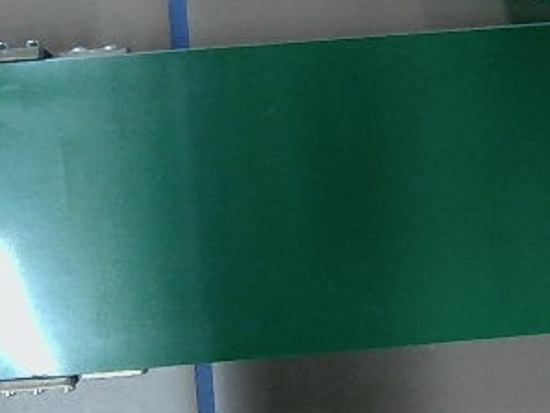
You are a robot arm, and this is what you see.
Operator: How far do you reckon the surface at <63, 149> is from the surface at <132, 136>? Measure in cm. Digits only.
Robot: 3.3
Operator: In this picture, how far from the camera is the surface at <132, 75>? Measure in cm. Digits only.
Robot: 40.3
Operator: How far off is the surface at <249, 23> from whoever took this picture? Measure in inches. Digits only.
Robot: 18.8
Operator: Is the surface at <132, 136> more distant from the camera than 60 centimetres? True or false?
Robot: false
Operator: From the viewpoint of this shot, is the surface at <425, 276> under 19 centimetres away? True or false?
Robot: false
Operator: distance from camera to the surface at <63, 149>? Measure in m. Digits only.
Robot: 0.404
